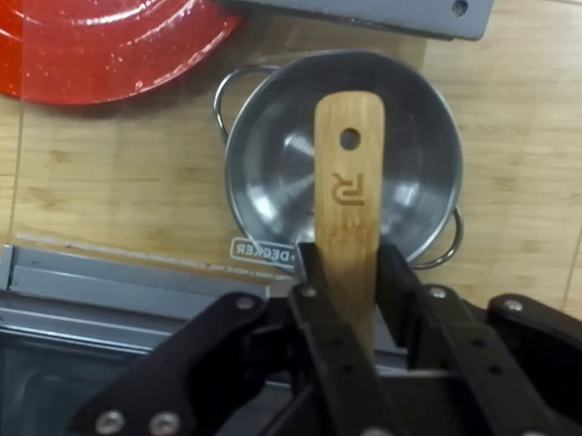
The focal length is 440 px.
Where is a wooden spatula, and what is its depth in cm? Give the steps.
Location: (350, 111)
Edges: (314, 222), (379, 222)
Size in pixels = 379 - 314 = 65 px
True size ≈ 2.3 cm
Distance = focal length * true size / size in pixels = 440 * 2.3 / 65 = 15.6 cm
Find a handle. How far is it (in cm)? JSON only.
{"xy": [253, 68], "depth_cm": 25.2}
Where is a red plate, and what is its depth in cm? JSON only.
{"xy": [80, 52], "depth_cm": 25.7}
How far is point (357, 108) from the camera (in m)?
0.153
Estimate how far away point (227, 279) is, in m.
0.222
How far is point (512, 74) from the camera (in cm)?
26.8
